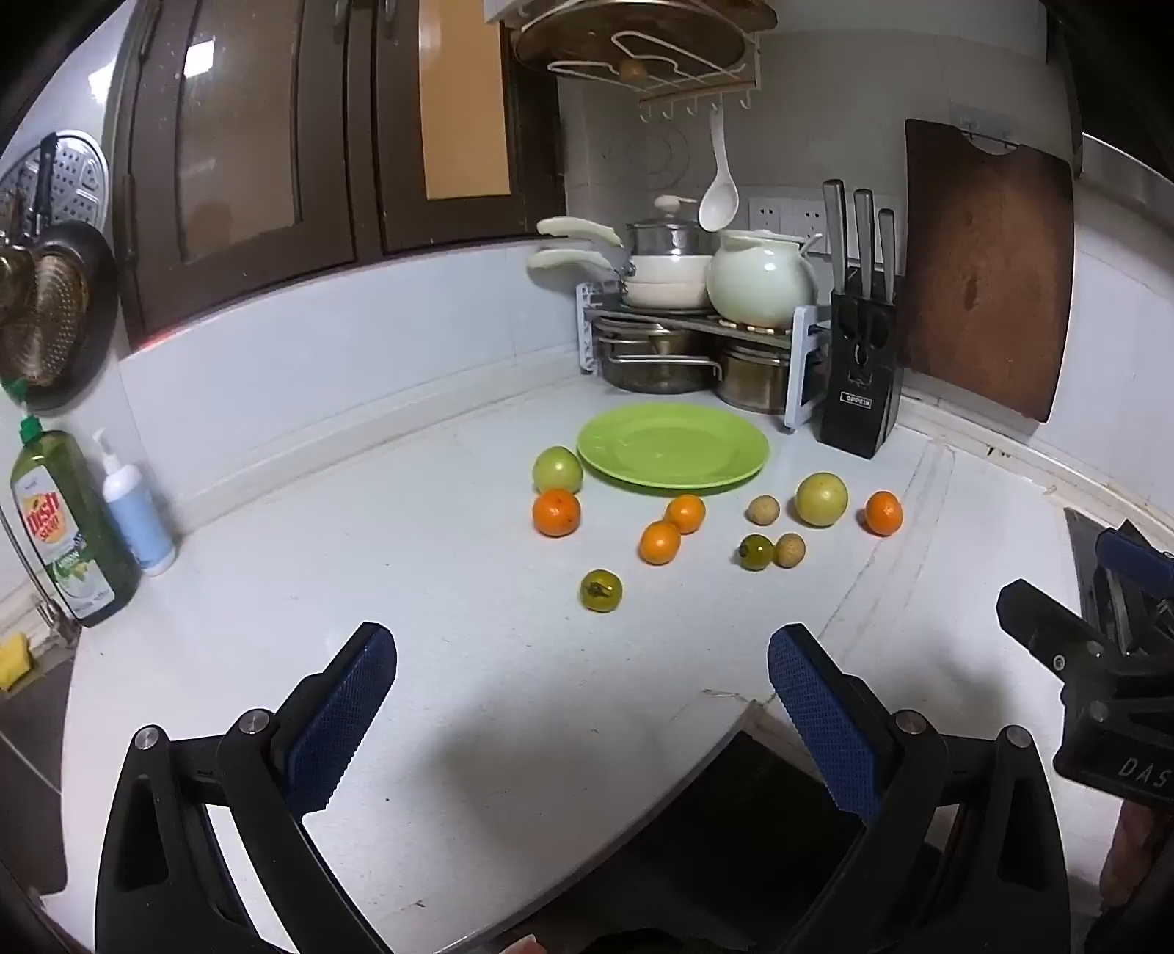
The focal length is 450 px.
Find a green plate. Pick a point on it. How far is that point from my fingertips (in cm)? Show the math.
Where the fingertips would meet: pixel (580, 615), depth ≈ 13.1 cm
Green plate: pixel (650, 445), depth ≈ 52.7 cm
Forward = object depth - fingertip depth = 52.7 - 13.1 = 39.6 cm
Right of the fingertips ≈ 8.1 cm
Down from the fingertips ≈ -9.6 cm
Straight-line distance = √(forward² + right² + down²) = √(39.6² + 8.1² + (-9.6)²) = 41.5 cm
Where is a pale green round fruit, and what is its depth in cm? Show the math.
Location: (556, 468)
Opposite edges: (533, 468), (583, 470)
Apparent span = √((583 - 533)² + (470 - 468)²) = 50 px
Real span ≈ 4.8 cm
Distance from the camera = focal length · real span / apparent span = 450 · 4.8 / 50 = 43.2 cm
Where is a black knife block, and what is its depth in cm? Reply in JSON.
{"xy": [866, 372], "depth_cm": 44.7}
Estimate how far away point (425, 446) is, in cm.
57.4
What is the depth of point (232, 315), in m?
0.40
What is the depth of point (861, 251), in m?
0.36
